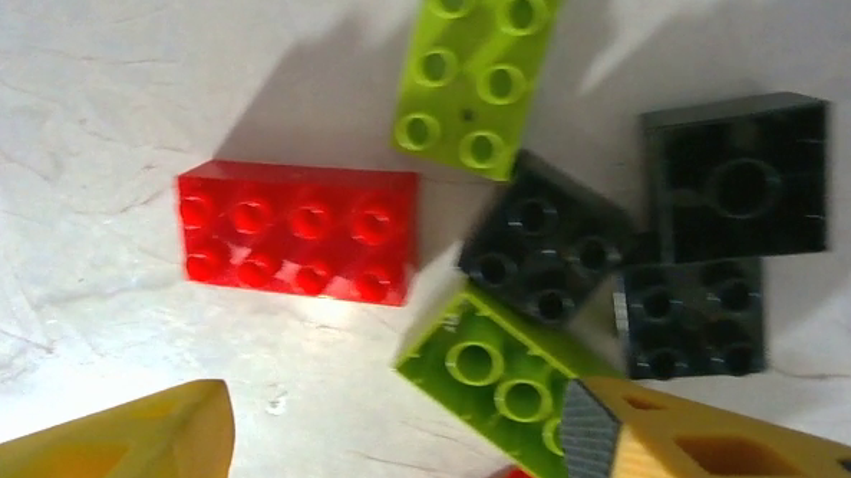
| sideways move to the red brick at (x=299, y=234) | Left 2.4 centimetres. |
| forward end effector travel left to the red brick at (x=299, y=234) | 5.5 centimetres. |
